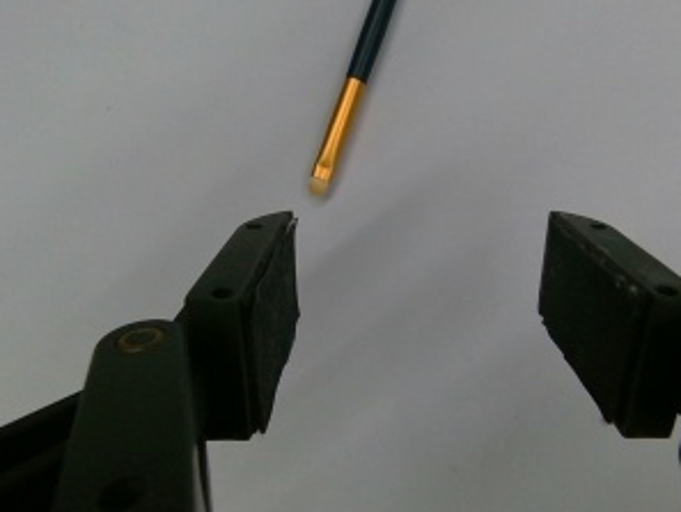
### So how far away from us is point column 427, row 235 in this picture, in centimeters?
about 16.8 cm

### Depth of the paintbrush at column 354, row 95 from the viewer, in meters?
about 0.166 m

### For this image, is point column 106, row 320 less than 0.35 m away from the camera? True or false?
true

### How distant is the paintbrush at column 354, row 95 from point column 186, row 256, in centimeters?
about 8.1 cm

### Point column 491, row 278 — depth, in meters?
about 0.166 m

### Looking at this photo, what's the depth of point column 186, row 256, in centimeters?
about 18.0 cm

